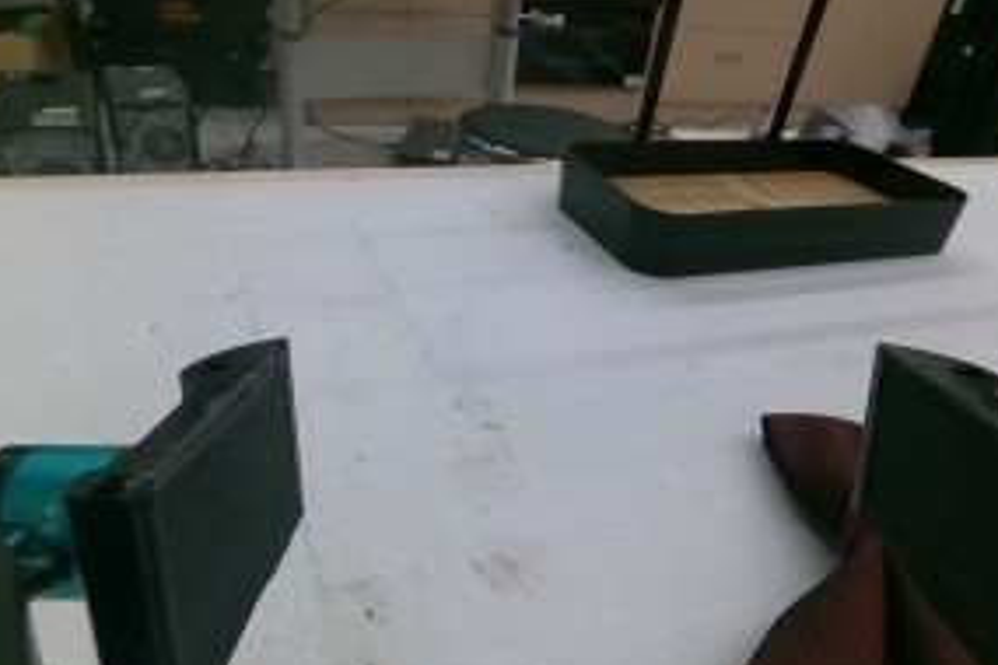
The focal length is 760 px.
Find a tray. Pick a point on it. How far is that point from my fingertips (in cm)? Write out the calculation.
Where the fingertips would meet: pixel (569, 400), depth ≈ 11.4 cm
Tray: pixel (667, 222), depth ≈ 32.1 cm
Forward = object depth − fingertip depth = 32.1 − 11.4 = 20.7 cm
Right of the fingertips ≈ 5.9 cm
Down from the fingertips ≈ -6.1 cm
Total distance = √(forward² + right² + down²) = √(20.7² + 5.9² + (-6.1)²) = 22.4 cm
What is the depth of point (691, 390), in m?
0.26
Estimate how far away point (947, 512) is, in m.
0.08
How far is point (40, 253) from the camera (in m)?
0.29
